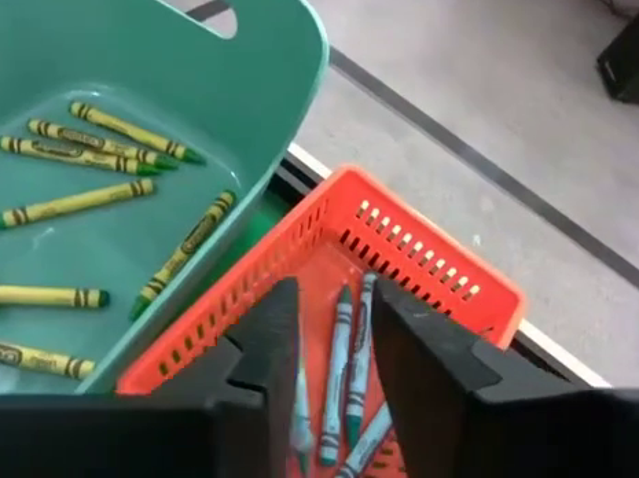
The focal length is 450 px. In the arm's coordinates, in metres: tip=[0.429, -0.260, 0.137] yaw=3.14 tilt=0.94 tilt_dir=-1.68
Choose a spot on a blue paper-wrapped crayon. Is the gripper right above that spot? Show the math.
Blue paper-wrapped crayon: pixel (340, 344)
Spot straight below the gripper: (286, 411)
Error right in the picture ≈ 0.026 m
Error up in the picture ≈ 0.033 m
Picture right, in the arm's axes = (cos(yaw), sin(yaw)) = (cos(3.14), sin(3.14)) = (-1.000, 0.002)
Picture up, in the arm's axes = (-sin(yaw), cos(yaw)) = (-0.002, -1.000)
Move = error right * picture right + error up * picture up = 0.026 * (-1.000, 0.002) + 0.033 * (-0.002, -1.000) = (-0.026, -0.033) m
Goal = tip + move = (0.429, -0.260) + (-0.026, -0.033) = (0.403, -0.293) m
Length of the move = sqrt((-0.026)^2 + (-0.033)^2) = 0.042 m
Lined up (within 0.02 m)? 0.042 >= 0.02, so no
